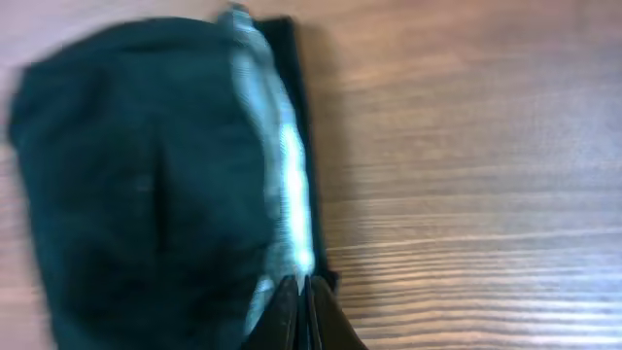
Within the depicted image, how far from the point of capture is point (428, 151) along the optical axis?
0.742ft

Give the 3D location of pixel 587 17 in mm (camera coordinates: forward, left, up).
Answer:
(200, -178, 100)

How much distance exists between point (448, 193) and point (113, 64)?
290mm

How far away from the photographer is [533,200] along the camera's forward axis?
0.702 feet

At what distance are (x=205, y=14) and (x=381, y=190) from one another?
7.83 inches

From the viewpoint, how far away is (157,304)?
0.267 m

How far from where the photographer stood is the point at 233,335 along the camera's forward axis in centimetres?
25.3

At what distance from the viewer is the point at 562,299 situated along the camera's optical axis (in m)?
0.215

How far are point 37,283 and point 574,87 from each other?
1.607 feet

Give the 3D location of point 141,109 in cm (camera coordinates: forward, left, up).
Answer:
(26.4, 14.0, 5.4)

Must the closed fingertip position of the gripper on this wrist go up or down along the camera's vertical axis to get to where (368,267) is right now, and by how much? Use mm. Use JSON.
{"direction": "down", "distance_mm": 37}

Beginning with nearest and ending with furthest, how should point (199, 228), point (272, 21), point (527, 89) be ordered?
point (527, 89) → point (272, 21) → point (199, 228)

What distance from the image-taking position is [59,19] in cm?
28.6

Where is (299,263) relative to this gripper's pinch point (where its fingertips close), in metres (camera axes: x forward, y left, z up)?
(0.141, 0.006, -0.032)

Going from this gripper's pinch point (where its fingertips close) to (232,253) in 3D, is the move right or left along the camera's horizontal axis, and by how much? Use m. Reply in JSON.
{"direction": "left", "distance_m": 0.060}

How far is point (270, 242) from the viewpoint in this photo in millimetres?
244

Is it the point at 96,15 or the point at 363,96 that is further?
the point at 96,15

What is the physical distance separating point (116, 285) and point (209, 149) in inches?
5.80

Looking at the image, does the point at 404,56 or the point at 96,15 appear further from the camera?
the point at 96,15

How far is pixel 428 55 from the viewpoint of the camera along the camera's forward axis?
0.221 metres

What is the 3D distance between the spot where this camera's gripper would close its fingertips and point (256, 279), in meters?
0.167

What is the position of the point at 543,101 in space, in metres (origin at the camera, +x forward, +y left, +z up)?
(0.208, -0.157, 0.048)

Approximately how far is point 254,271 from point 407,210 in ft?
0.419

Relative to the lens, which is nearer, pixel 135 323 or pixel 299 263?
pixel 299 263

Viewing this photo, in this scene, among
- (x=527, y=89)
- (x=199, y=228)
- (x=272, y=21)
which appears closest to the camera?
(x=527, y=89)

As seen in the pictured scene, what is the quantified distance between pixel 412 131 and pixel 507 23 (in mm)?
93

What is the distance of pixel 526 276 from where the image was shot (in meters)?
0.219
